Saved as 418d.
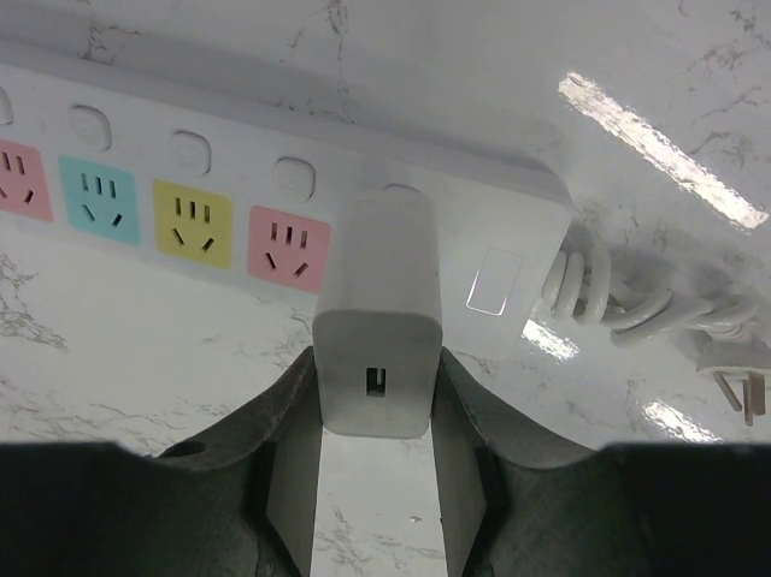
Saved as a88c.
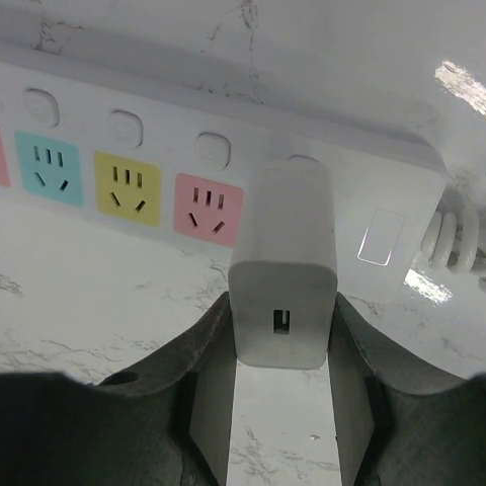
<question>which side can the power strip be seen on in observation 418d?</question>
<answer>Left.</answer>
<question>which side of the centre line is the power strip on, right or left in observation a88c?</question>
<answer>Left.</answer>
